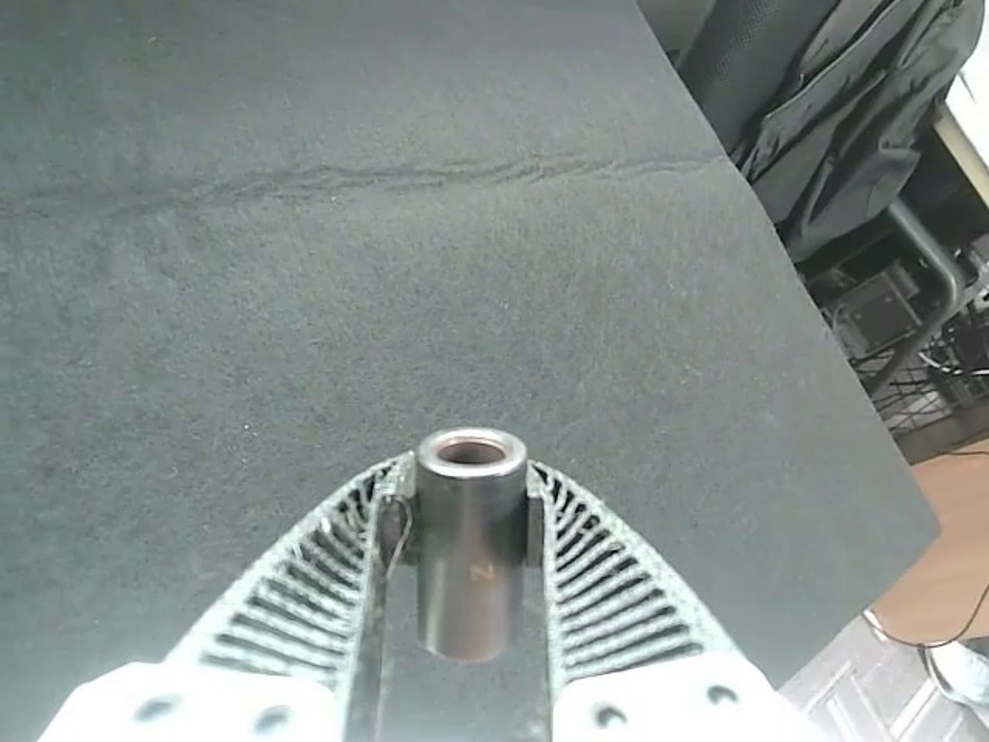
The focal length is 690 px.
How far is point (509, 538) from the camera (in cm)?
12.7
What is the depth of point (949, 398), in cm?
151.5
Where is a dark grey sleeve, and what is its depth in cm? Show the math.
Pixel: (469, 540)
Edges: (468, 427), (468, 660)
Size in pixels = 660 − 427 = 233 px
Physical size ≈ 4.4 cm
Depth = focal length × physical size / size in pixels = 690 × 4.4 / 233 = 13.0 cm
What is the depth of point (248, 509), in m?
0.250
